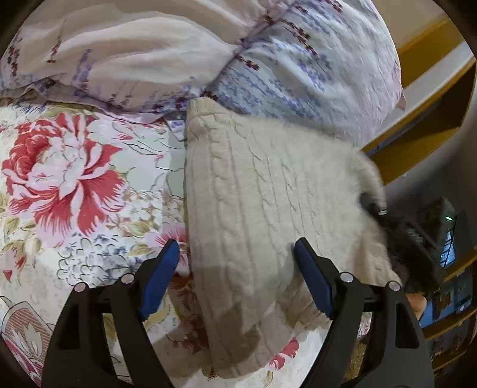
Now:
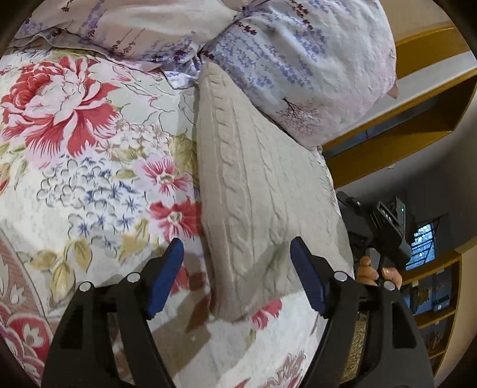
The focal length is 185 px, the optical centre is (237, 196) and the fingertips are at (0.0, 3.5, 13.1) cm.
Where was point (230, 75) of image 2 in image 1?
[231, 111]
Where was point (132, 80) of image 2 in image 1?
[135, 137]
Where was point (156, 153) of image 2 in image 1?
[168, 222]
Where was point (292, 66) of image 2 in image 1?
[300, 99]
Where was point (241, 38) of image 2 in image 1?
[243, 74]
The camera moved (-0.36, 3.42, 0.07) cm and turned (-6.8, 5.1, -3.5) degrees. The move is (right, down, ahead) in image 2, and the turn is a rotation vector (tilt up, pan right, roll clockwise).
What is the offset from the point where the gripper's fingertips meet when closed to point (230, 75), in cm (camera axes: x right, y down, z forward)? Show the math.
Match in image 1: (231, 111)
Lens distortion: too large to triangulate
Estimated depth ~ 22.5 cm
Right of the camera ~ -1.0 cm
Down from the camera ~ -17.3 cm
From the fingertips = (right, down, depth) - fingertips = (-1.0, -17.3, 22.5) - (0.0, 3.5, 13.1) = (-1.0, -20.8, 9.4) cm
Between the fingers? no
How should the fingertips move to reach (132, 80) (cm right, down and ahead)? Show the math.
Match in image 1: (135, 137)
Lens distortion: too large to triangulate
Estimated depth ~ 13.1 cm
Right of the camera ~ -10.1 cm
Down from the camera ~ -11.2 cm
From the fingertips = (right, down, depth) - fingertips = (-10.1, -11.2, 13.1) - (0.0, 3.5, 13.1) = (-10.1, -14.7, 0.0) cm
Between the fingers? no
